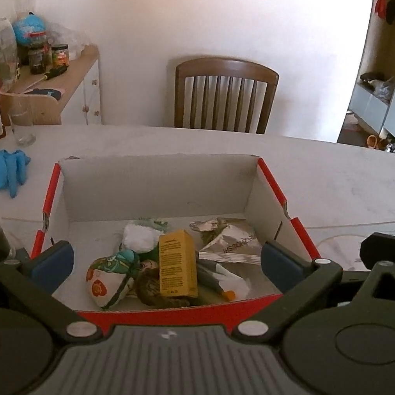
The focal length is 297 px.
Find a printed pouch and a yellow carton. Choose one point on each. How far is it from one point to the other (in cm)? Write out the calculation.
Printed pouch: at (108, 280), depth ≈ 26.0 cm
Yellow carton: at (177, 266), depth ≈ 26.2 cm
Difference across the image ≈ 6.5 cm
Depth difference = 26.2 − 26.0 = 0.2 cm
Straight-line distance = √(difference across the image² + depth difference²) = √(6.5² + 0.2²) = 6.5 cm
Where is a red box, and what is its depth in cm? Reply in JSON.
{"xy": [288, 221], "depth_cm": 27.9}
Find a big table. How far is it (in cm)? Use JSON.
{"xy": [347, 171], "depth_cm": 50.1}
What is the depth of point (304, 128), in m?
1.101
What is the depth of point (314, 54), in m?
0.911
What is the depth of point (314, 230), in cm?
37.7
